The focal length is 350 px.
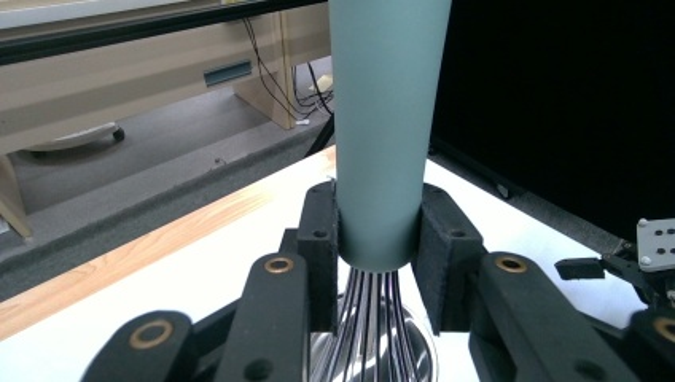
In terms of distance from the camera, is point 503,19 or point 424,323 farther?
point 503,19

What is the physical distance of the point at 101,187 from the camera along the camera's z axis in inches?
58.71

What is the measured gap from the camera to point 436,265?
3.25 inches

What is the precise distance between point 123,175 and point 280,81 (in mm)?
836

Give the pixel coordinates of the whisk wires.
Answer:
(370,327)

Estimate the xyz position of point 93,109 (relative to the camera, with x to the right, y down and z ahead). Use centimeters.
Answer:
(-86.7, -29.2, 121.5)

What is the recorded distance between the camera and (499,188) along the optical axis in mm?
1550

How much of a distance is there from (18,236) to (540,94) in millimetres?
1820

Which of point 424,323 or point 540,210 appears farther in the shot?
point 540,210

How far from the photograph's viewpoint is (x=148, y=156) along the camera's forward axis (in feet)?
5.427

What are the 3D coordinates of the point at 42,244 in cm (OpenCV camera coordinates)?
(-108.6, 19.5, 125.9)

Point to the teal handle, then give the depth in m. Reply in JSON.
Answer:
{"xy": [384, 120], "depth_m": 0.076}

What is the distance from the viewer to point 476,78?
3.303ft

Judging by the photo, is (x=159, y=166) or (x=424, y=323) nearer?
(x=424, y=323)

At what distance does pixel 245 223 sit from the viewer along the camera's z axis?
1.587 feet

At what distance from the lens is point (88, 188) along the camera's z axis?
1.486m

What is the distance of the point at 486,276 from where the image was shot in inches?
2.68

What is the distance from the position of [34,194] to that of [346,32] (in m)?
1.895

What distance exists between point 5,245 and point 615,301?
175.6cm
